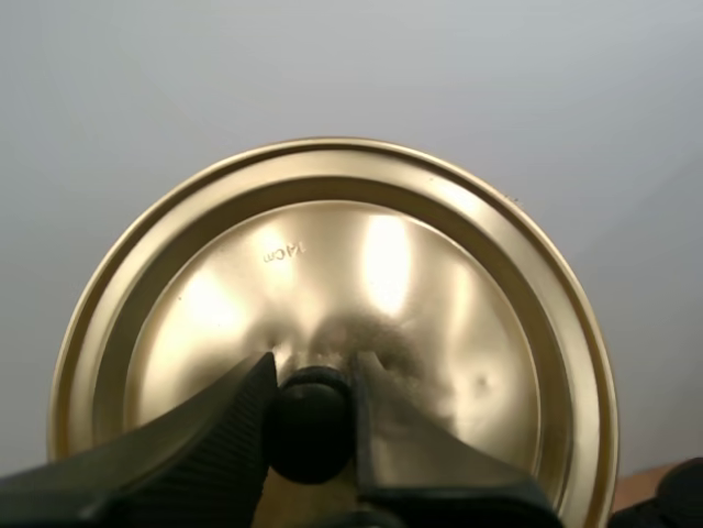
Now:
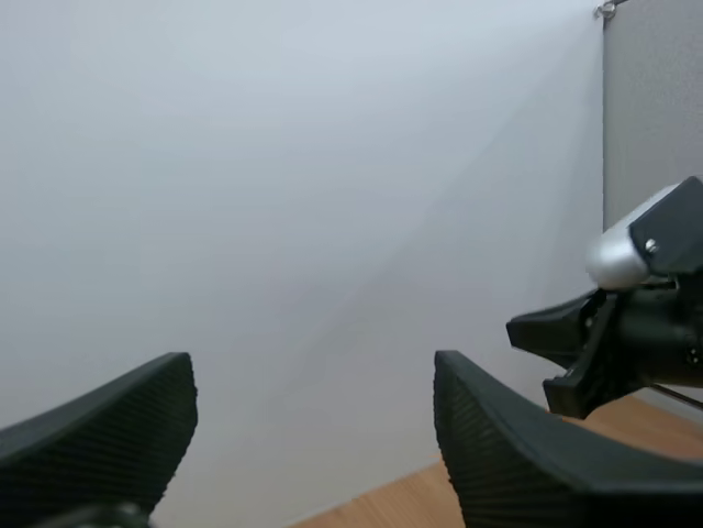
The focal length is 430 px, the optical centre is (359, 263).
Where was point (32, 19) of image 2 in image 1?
[213, 25]
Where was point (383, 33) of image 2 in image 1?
[580, 35]
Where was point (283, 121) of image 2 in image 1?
[450, 138]
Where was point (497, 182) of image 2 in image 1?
[675, 214]
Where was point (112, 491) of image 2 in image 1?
on the gripper
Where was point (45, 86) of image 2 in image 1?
[217, 96]
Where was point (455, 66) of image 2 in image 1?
[658, 75]
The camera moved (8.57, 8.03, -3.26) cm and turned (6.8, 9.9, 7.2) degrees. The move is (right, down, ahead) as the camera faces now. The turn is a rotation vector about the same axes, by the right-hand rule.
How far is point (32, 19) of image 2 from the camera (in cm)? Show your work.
Match in image 1: (213, 25)
Lens distortion: small
Corrected for the turn = (213, 25) rotated by (-6.8, -9.9, -7.2) degrees = (108, 96)
Shift in y = 96 - 19 = 77 px
Pixels from centre = 96 - 263 = -167 px
Depth = (focal length * move down - pixels from centre * move ahead) / shift = (430 * 8.03 - (-167) * (-3.26)) / 77 = (3452.9 - 544.42) / 77 = 2908.48 / 77 = 37.8 cm
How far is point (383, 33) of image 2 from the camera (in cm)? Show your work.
Match in image 1: (580, 35)
Lens distortion: small
Corrected for the turn = (580, 35) rotated by (-6.8, -9.9, -7.2) degrees = (461, 90)
Shift in x = 461 - 383 = 78 px
Pixels from centre = 461 - 359 = 102 px
Depth = (focal length * move right - pixels from centre * move ahead) / shift = (430 * 8.57 - 102 * (-3.26)) / 78 = (3685.1 - (-332.52)) / 78 = 4017.62 / 78 = 51.5 cm
